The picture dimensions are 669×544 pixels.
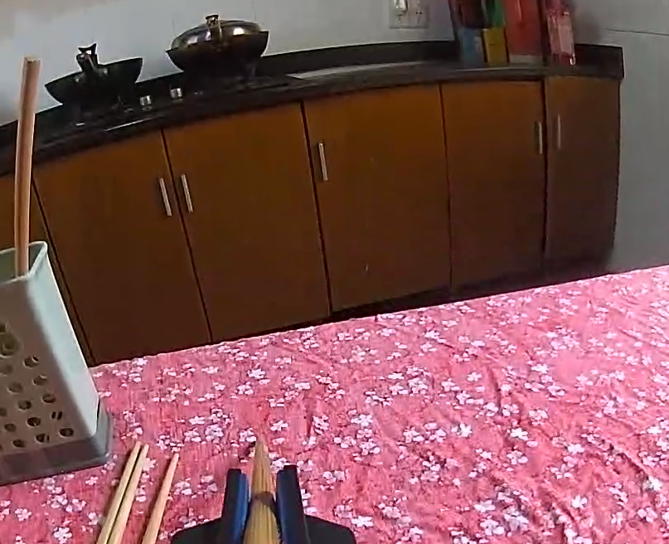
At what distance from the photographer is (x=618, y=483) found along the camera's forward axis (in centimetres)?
24.8

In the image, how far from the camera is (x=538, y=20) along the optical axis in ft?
5.248

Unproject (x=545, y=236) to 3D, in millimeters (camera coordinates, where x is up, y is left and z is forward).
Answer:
(146, -753, 1725)

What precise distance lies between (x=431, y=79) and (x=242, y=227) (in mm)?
704

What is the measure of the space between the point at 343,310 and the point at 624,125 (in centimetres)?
125.7

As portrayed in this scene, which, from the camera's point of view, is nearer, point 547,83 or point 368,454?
point 368,454

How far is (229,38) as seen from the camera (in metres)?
1.387

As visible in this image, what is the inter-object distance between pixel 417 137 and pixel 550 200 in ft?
1.838

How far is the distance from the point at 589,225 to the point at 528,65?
2.052 feet

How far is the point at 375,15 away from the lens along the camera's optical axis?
1842mm

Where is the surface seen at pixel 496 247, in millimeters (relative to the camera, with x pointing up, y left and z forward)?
(95, -550, 1688)

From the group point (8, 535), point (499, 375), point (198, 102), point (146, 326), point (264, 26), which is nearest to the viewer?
point (8, 535)

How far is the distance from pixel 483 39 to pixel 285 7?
74.1cm

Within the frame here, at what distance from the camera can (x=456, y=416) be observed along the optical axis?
0.322 metres

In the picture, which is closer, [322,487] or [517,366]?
[322,487]

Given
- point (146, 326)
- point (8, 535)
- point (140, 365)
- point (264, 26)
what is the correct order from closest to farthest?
point (8, 535) → point (140, 365) → point (146, 326) → point (264, 26)

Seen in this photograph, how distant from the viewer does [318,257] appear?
1.534m

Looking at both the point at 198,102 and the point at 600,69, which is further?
the point at 600,69

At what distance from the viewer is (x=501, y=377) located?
1.169ft

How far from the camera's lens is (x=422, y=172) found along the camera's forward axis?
1.516 m

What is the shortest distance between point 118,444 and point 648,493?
348 millimetres

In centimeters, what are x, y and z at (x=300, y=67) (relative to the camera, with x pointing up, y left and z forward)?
(77.7, 10.7, 183.1)

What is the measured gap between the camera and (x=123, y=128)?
1237 millimetres
